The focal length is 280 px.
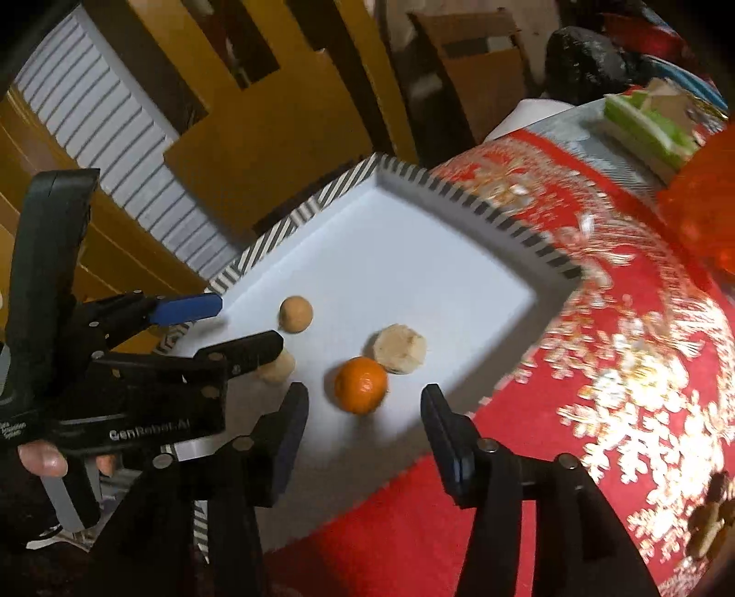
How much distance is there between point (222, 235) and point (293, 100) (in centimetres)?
36.2

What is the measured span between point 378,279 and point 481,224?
9.4cm

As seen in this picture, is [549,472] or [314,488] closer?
[549,472]

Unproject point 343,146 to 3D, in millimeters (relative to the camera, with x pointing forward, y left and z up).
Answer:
(534, 41, 371)

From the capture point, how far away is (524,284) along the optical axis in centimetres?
18.0

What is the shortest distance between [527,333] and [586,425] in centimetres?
7.7

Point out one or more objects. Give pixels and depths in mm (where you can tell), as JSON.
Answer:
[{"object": "pale peeled chunk", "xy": [398, 348], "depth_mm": 171}, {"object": "orange mandarin", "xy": [361, 385], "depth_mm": 156}, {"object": "pale fruit", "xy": [278, 364]}, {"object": "tan round fruit", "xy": [296, 313], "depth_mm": 208}]

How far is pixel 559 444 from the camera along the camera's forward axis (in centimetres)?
12.9

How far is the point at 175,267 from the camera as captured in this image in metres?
0.575

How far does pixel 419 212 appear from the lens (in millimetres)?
244

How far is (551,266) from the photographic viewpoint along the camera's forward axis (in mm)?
157

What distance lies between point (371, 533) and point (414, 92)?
864 mm

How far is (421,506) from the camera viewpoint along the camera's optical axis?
5.56 inches

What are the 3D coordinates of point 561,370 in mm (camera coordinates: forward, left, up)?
(148, -130, -36)

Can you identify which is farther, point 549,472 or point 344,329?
point 344,329

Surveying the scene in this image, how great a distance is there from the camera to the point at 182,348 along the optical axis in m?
0.255

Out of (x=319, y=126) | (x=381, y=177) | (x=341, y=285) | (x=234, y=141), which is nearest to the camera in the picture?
(x=341, y=285)

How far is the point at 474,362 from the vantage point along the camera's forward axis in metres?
0.170
